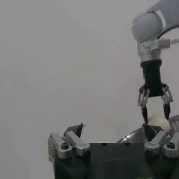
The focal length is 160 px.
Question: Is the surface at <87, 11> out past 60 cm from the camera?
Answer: yes

